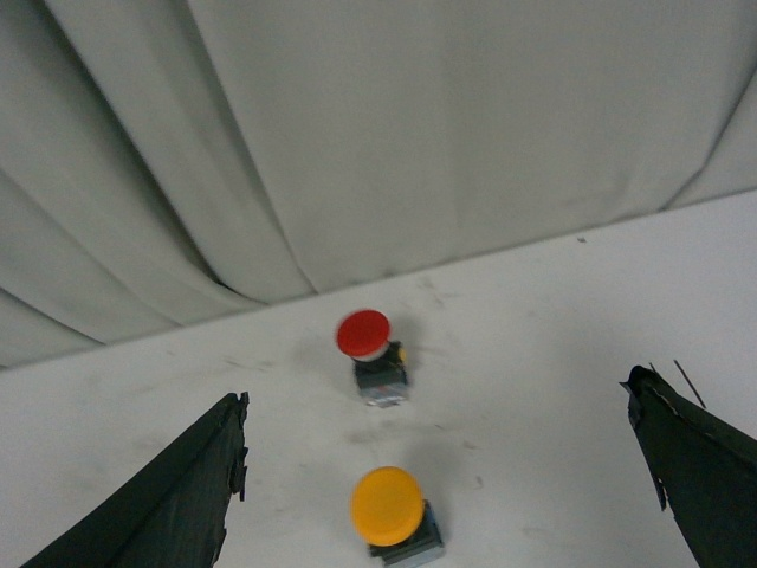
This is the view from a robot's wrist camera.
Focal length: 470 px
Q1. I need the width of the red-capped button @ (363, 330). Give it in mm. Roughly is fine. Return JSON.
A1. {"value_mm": 35}

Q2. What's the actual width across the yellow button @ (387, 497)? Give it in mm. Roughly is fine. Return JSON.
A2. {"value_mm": 36}

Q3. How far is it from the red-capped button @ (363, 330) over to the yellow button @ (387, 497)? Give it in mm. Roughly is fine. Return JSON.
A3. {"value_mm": 109}

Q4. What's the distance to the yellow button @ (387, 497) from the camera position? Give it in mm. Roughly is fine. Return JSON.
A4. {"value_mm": 239}

